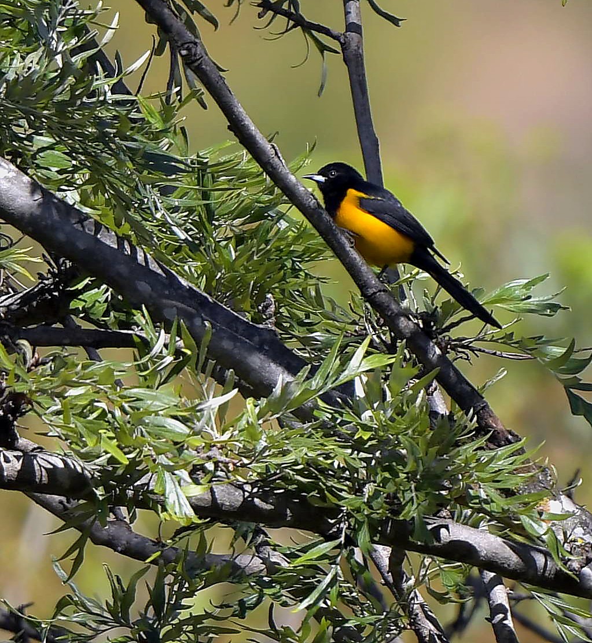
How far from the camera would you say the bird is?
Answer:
about 107.1 centimetres
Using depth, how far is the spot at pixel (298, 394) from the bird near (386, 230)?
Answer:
about 49.5 centimetres
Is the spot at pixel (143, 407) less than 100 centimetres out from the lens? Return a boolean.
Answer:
true
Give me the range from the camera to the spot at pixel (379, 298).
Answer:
about 65.5 centimetres
